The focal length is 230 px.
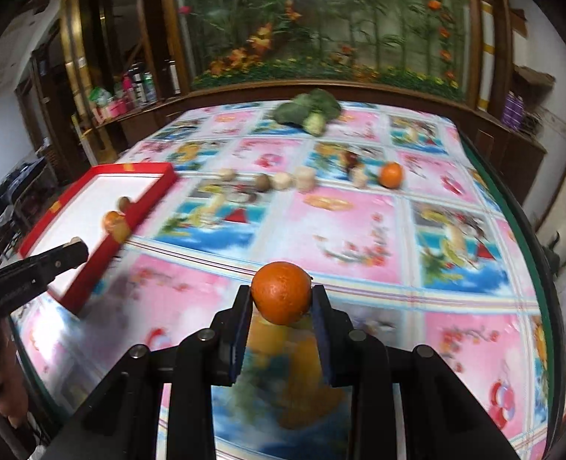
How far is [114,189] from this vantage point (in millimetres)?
325

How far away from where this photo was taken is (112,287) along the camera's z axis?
7.45 inches

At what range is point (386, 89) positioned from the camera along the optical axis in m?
0.93

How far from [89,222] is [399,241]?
1.389ft

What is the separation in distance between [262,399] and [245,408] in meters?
0.01

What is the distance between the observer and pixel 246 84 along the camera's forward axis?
1.11 m

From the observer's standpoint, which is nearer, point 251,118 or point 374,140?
point 374,140

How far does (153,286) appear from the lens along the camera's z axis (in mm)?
191

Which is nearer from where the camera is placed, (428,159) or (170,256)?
(170,256)

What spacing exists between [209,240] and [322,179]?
0.16 metres

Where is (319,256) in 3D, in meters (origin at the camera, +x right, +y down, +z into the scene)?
(0.033, 0.023, 0.203)

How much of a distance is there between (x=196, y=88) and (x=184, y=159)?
4.023 feet

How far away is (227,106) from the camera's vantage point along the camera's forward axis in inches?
22.11

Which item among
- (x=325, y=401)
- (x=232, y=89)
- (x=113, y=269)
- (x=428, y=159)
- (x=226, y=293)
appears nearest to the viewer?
(x=325, y=401)

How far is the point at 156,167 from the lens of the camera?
324 millimetres

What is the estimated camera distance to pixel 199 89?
4.017 feet

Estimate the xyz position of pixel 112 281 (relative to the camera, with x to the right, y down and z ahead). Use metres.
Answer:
(-0.187, 0.056, 0.195)

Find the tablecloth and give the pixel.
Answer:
(468,343)
